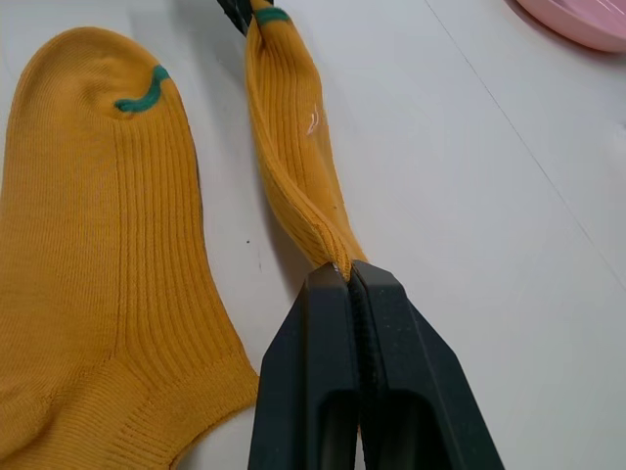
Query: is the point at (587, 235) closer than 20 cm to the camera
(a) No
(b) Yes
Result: a
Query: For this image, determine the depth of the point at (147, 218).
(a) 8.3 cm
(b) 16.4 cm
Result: b
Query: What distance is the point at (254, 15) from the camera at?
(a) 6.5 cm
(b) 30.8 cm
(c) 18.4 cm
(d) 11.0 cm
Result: c
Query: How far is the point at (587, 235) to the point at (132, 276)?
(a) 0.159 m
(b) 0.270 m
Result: b
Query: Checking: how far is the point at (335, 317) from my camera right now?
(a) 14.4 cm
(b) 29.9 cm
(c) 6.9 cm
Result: c
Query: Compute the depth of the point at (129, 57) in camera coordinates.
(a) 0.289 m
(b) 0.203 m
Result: b
